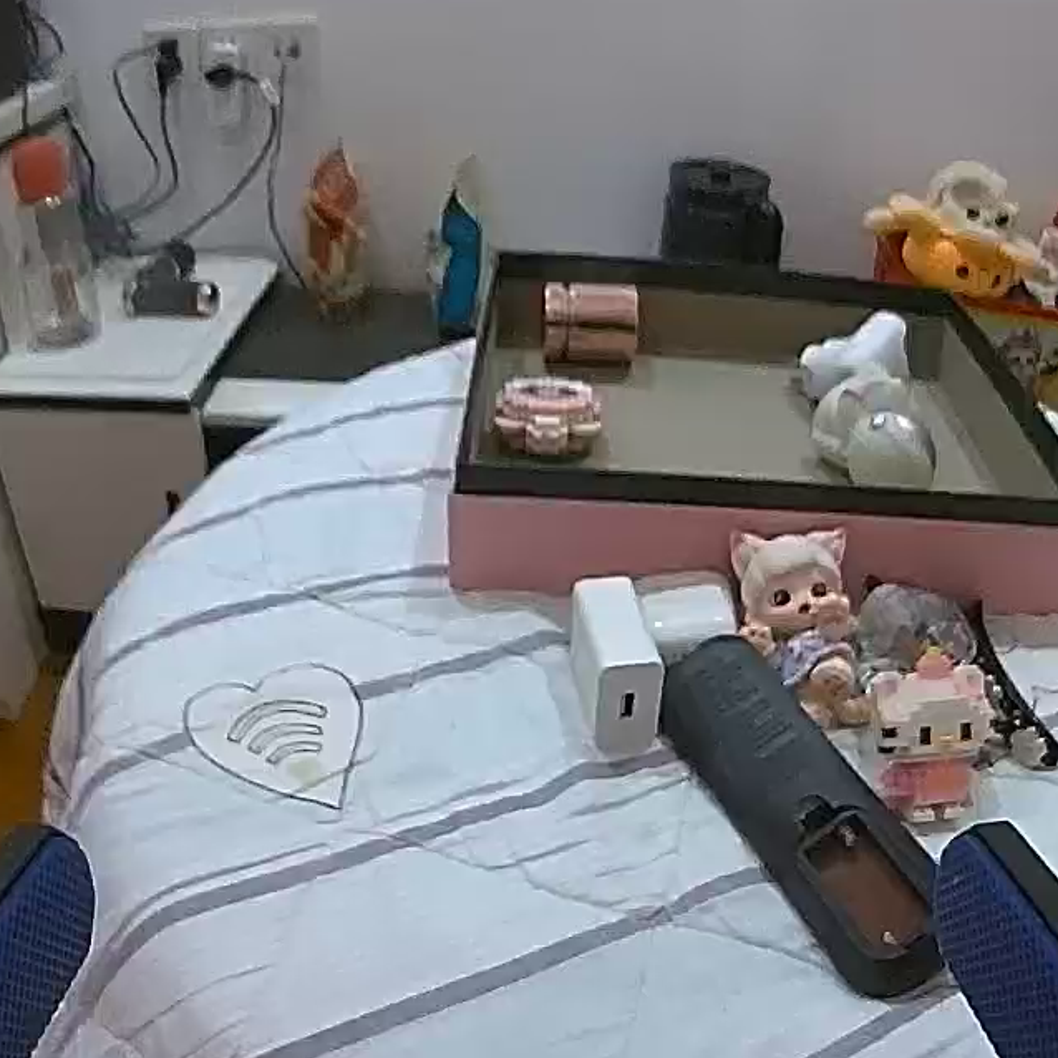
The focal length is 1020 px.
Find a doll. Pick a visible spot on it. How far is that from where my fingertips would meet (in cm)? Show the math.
Where the fingertips would meet: at (501, 802), depth ≈ 13.1 cm
Doll: at (791, 579), depth ≈ 37.7 cm
Forward = object depth - fingertip depth = 37.7 - 13.1 = 24.6 cm
Right of the fingertips ≈ 11.0 cm
Down from the fingertips ≈ -1.8 cm
Straight-line distance = √(forward² + right² + down²) = √(24.6² + 11.0² + (-1.8)²) = 27.0 cm
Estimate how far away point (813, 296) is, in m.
0.579
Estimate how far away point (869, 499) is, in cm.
39.2
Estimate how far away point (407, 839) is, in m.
0.321
